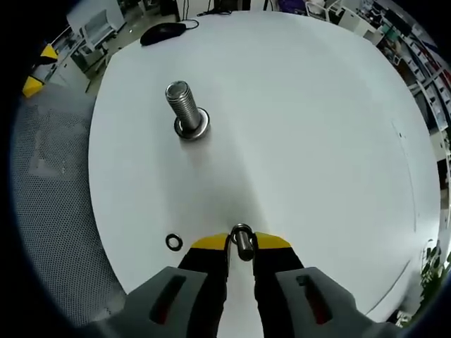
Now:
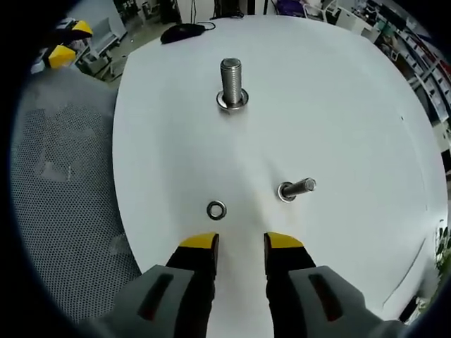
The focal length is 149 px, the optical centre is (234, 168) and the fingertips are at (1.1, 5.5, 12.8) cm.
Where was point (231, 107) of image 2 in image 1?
[189, 134]
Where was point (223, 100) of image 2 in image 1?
[181, 126]
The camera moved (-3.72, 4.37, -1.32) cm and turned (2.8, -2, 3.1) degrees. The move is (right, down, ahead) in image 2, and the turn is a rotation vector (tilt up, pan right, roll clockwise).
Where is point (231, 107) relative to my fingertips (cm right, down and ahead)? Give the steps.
In image 1: (189, 134)
Lens distortion: small
Without the rotation = (189, 134) rotated by (-2.8, 2, -3.1) degrees = (193, 144)
Shift in x = 193 − 231 = -38 px
Pixels from centre = 193 − 234 = -41 px
Depth = (focal length × move right − pixels from centre × move ahead) ÷ shift = (149 × (-3.72) − (-41) × (-1.32)) ÷ (-38) = (-554.28 − 54.12) ÷ (-38) = -608.4 ÷ (-38) = 16.0 cm
Right of the camera ≈ -0.3 cm
Down from the camera ≈ -7.0 cm
From the fingertips = (right, down, depth) − fingertips = (-0.3, -7.0, 16.0) − (1.1, 5.5, 12.8) = (-1.4, -12.5, 3.2) cm
Between the fingers? no
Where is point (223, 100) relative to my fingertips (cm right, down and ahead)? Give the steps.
In image 1: (181, 126)
Lens distortion: small
Without the rotation = (181, 126) rotated by (-2.8, 2, -3.1) degrees = (185, 137)
Shift in x = 185 − 223 = -38 px
Pixels from centre = 185 − 234 = -49 px
Depth = (focal length × move right − pixels from centre × move ahead) ÷ shift = (149 × (-3.72) − (-49) × (-1.32)) ÷ (-38) = (-554.28 − 64.68) ÷ (-38) = -618.96 ÷ (-38) = 16.3 cm
Right of the camera ≈ -1.2 cm
Down from the camera ≈ -8.1 cm
From the fingertips = (right, down, depth) − fingertips = (-1.2, -8.1, 16.3) − (1.1, 5.5, 12.8) = (-2.3, -13.6, 3.5) cm
Between the fingers? no
